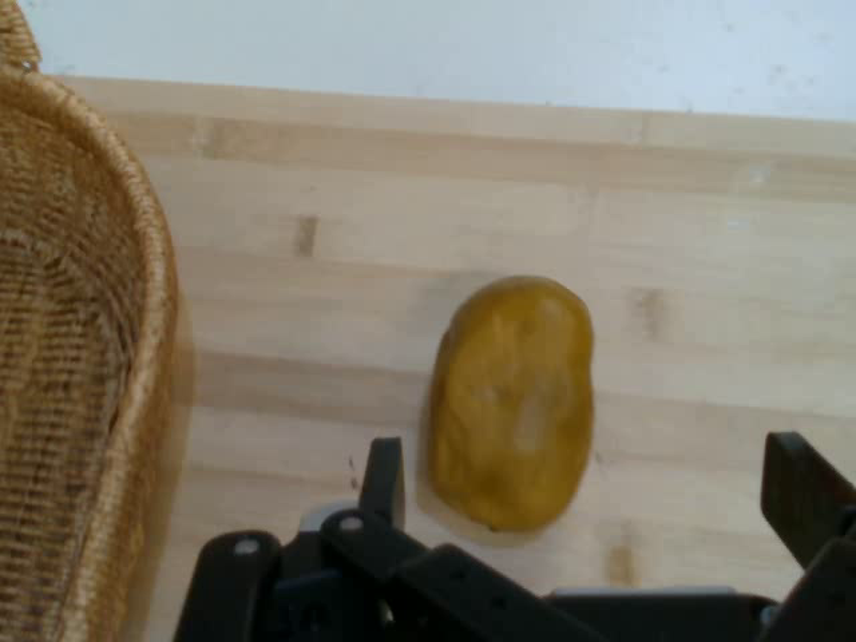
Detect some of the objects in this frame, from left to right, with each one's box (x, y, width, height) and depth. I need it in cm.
1. brown wicker basket: [0, 0, 175, 642], 35.2 cm
2. light wooden board: [68, 79, 788, 562], 36.2 cm
3. yellow-brown potato: [428, 277, 166, 253], 27.1 cm

